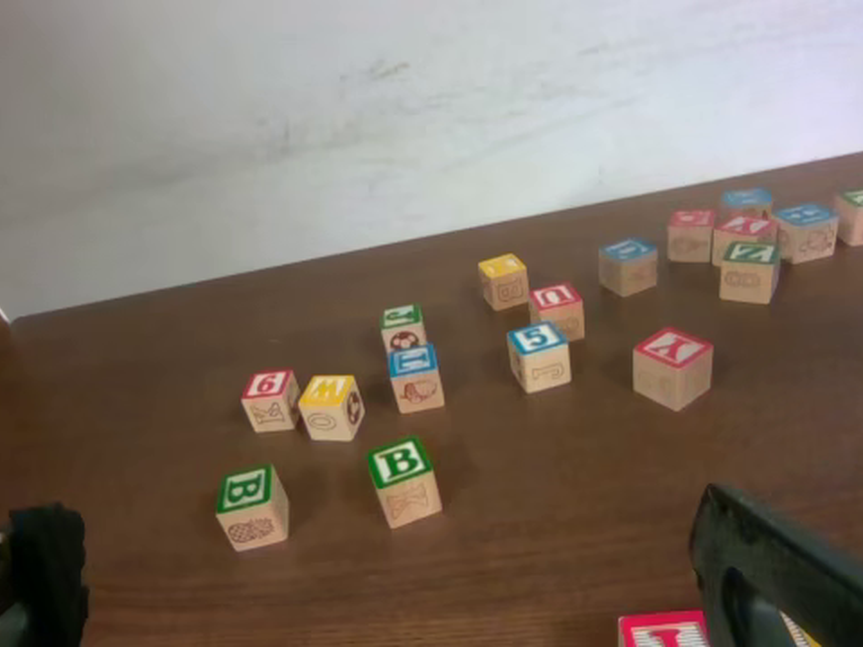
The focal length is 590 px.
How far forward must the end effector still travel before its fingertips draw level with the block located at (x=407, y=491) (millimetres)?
Ignoring sideways offset, the block located at (x=407, y=491) is ahead of the fingertips along the gripper's axis by 158 mm.

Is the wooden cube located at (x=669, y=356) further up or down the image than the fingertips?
In the image, the wooden cube located at (x=669, y=356) appears further up.

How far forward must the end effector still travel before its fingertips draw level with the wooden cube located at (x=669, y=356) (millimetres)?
Ignoring sideways offset, the wooden cube located at (x=669, y=356) is ahead of the fingertips along the gripper's axis by 212 mm.

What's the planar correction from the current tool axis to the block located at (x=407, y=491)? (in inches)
The in-plane displacement from the gripper axis to the block located at (x=407, y=491) amounts to 0.8 in to the right and 5.3 in down.

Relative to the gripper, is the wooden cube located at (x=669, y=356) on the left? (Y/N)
N

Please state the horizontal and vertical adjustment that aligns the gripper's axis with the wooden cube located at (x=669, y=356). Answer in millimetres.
Aligning the claw with the wooden cube located at (x=669, y=356) in the gripper's own frame takes 167 mm to the right and 85 mm down.

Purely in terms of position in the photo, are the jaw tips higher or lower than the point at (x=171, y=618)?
The jaw tips are higher in the photo.

